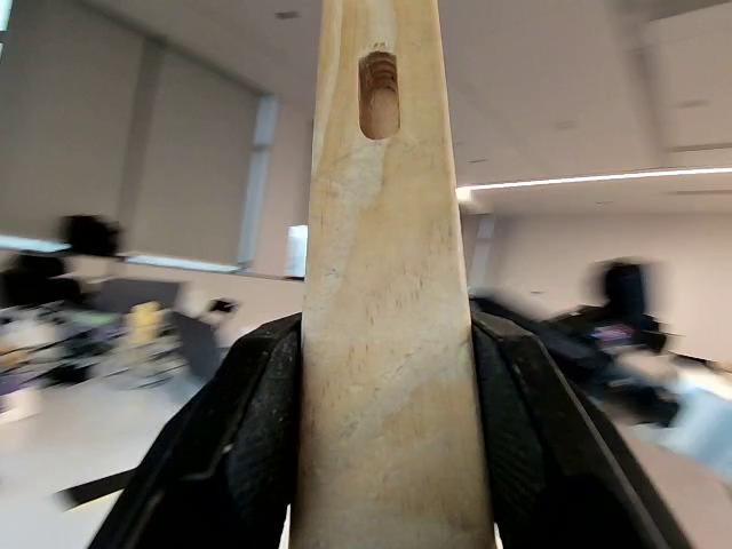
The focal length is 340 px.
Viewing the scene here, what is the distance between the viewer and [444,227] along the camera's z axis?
0.283 ft

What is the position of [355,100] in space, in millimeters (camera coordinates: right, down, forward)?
(-6, -55, 96)

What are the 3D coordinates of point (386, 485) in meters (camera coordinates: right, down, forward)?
(0.002, 0.038, 0.070)

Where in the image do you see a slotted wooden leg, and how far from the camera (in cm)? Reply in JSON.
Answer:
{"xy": [384, 286], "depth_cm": 8.3}

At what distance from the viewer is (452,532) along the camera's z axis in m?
0.067

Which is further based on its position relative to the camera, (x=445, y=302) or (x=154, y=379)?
(x=154, y=379)

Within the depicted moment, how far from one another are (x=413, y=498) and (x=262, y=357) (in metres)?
0.041

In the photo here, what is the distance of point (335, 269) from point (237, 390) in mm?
37

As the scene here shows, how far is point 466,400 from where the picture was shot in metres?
0.073

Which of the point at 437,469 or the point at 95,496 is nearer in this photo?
the point at 437,469

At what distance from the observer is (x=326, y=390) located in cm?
7.6

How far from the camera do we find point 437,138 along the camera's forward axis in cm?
9.2

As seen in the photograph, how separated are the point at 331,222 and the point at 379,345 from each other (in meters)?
0.034

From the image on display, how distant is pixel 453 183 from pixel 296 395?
66 millimetres

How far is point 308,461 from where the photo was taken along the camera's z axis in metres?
0.073

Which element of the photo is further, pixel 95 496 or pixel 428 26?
pixel 95 496

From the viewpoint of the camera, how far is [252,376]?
0.207ft

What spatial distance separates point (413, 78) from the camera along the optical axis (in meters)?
0.097
